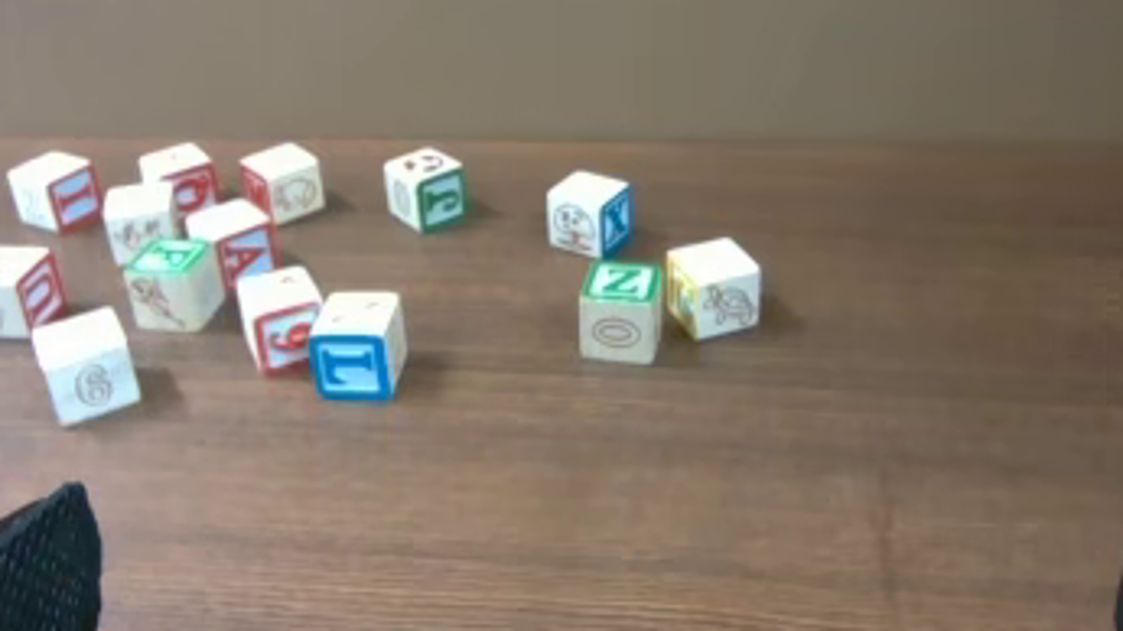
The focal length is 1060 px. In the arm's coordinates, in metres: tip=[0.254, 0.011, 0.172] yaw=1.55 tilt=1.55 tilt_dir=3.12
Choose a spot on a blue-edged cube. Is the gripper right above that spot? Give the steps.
Blue-edged cube: at (356, 333)
Going straight down, the gripper lands: below the picture
Gap right in the picture ≈ -0.103 m
Gap up in the picture ≈ 0.270 m
Picture right, in the arm's axes = (cos(yaw), sin(yaw)) = (cos(1.55), sin(1.55)) = (0.021, 1.000)
Picture up, in the arm's axes = (-sin(yaw), cos(yaw)) = (-1.000, 0.021)
Move = gap right × picture right + gap up × picture up = -0.103 × (0.021, 1.000) + 0.270 × (-1.000, 0.021) = (-0.272, -0.097) m
Target = tip + move = (0.254, 0.011) + (-0.272, -0.097) = (-0.018, -0.086) m
Length of the move = √((-0.272)² + (-0.097)²) = 0.289 m
Lined up (within 0.02 m)? 0.289 ≥ 0.02, so no
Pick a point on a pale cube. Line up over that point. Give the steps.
Pale cube: at (83, 349)
Going straight down, the gripper lands: below the picture
Gap right in the picture ≈ -0.205 m
Gap up in the picture ≈ 0.259 m
Picture right, in the arm's axes = (cos(yaw), sin(yaw)) = (cos(1.55), sin(1.55)) = (0.021, 1.000)
Picture up, in the arm's axes = (-sin(yaw), cos(yaw)) = (-1.000, 0.021)
Move = gap right × picture right + gap up × picture up = -0.205 × (0.021, 1.000) + 0.259 × (-1.000, 0.021) = (-0.263, -0.200) m
Target = tip + move = (0.254, 0.011) + (-0.263, -0.200) = (-0.009, -0.189) m
Length of the move = √((-0.263)² + (-0.200)²) = 0.330 m
Lined up to begin with (within 0.02 m)? 0.330 ≥ 0.02, so no
